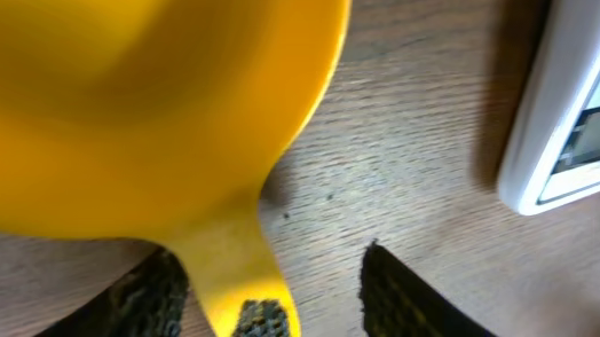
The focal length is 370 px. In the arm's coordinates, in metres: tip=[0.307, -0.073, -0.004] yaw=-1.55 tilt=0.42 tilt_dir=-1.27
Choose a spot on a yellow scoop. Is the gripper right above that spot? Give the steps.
Yellow scoop: at (127, 44)
Spot straight below the gripper: (259, 236)
Offset right in the image: about -0.029 m
Offset up in the image: about 0.055 m
Image right, in the arm's axes = (cos(yaw), sin(yaw)) = (cos(-1.55), sin(-1.55)) = (0.021, -1.000)
Image up, in the arm's axes = (-sin(yaw), cos(yaw)) = (1.000, 0.021)
Move = offset right * image right + offset up * image up = -0.029 * (0.021, -1.000) + 0.055 * (1.000, 0.021) = (0.054, 0.030) m
Target = tip + move = (0.307, -0.073) + (0.054, 0.030) = (0.361, -0.043) m
Length of the move = sqrt(0.054^2 + 0.030^2) = 0.062 m
Lined up (within 0.02 m)? 0.062 >= 0.02, so no
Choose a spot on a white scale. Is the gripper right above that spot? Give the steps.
White scale: at (575, 151)
Spot straight below the gripper: (259, 236)
Offset right in the image: about 0.107 m
Offset up in the image: about 0.016 m
Image right, in the arm's axes = (cos(yaw), sin(yaw)) = (cos(-1.55), sin(-1.55)) = (0.021, -1.000)
Image up, in the arm's axes = (-sin(yaw), cos(yaw)) = (1.000, 0.021)
Move = offset right * image right + offset up * image up = 0.107 * (0.021, -1.000) + 0.016 * (1.000, 0.021) = (0.018, -0.107) m
Target = tip + move = (0.307, -0.073) + (0.018, -0.107) = (0.325, -0.180) m
Length of the move = sqrt(0.018^2 + (-0.107)^2) = 0.109 m
Lined up (within 0.02 m)? 0.109 >= 0.02, so no
